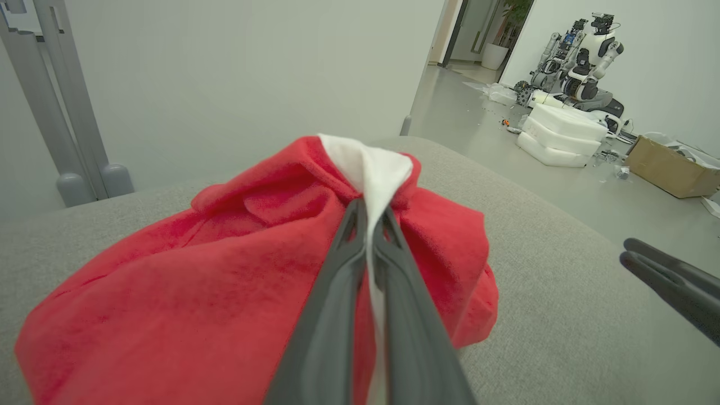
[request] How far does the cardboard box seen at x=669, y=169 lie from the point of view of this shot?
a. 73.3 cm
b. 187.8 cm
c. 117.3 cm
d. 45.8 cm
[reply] b
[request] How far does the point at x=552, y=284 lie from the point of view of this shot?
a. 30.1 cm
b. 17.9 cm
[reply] a
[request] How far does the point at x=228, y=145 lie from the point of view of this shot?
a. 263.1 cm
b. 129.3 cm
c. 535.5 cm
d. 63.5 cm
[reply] d
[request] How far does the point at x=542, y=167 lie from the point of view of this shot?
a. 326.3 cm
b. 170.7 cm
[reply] b
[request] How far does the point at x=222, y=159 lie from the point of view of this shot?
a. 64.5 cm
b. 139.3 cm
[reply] a
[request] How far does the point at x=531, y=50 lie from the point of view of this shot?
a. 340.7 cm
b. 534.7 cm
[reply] a
